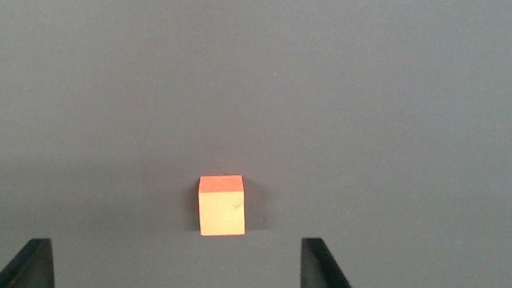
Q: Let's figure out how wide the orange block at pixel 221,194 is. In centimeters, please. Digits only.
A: 5.9
